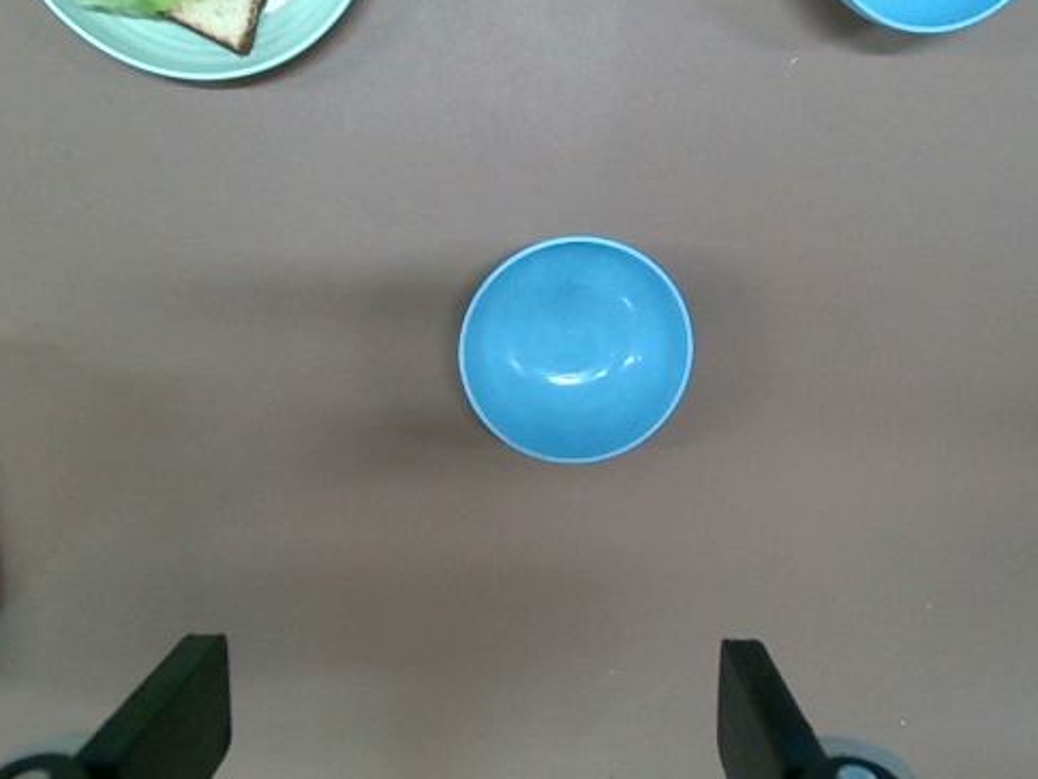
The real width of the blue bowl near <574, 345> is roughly 137 millimetres.
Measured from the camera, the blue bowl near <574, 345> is 520 millimetres away.
